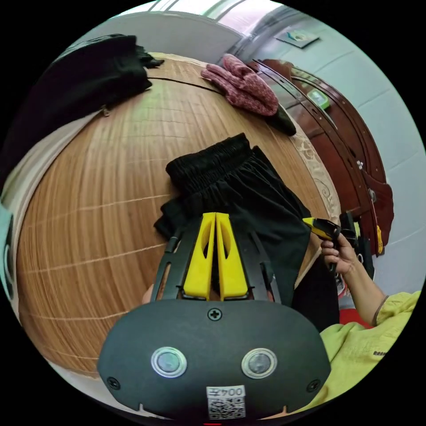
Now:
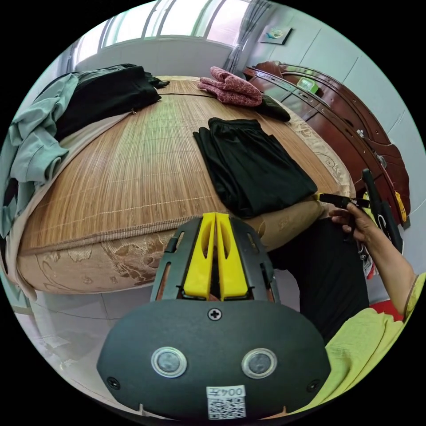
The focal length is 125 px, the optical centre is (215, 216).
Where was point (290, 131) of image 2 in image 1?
[293, 149]
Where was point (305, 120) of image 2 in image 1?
[309, 138]
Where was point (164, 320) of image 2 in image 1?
on the gripper
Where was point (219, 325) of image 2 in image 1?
on the gripper
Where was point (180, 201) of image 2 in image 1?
hidden
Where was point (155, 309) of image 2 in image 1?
on the gripper
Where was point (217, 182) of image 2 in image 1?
hidden
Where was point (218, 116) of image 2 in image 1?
[232, 132]
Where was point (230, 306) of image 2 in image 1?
on the gripper
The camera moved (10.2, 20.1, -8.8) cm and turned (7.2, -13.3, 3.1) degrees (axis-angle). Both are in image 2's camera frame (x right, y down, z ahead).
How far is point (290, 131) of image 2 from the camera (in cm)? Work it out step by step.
Same point in image 1: (293, 149)
Lens distortion: too large to triangulate
Estimated depth ≈ 61.2 cm
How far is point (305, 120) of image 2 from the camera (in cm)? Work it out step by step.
Same point in image 1: (309, 138)
Lens distortion: too large to triangulate
Estimated depth ≈ 64.6 cm
